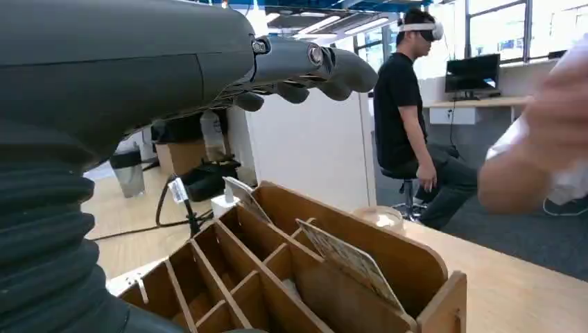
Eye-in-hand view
The box near (x=388, y=257) is how far from the camera? A rough figure will do.
=> Around 156 mm.
how far away is point (x=234, y=227) from the camera in this shot
A rough figure will do.
=> I'd say 281 mm.
depth from camera for point (x=286, y=318)
A rough figure will do.
=> I'd estimate 167 mm.
Point (x=382, y=239) or point (x=140, y=297), which one's closer?
=> Point (x=382, y=239), I think.
ok so point (x=214, y=257) and point (x=220, y=191), which one is further away from the camera in this shot
=> That would be point (x=220, y=191).
How far does point (x=430, y=22) lie from the point of view of this shot? A rough figure will do.
=> Roughly 1567 mm from the viewpoint.
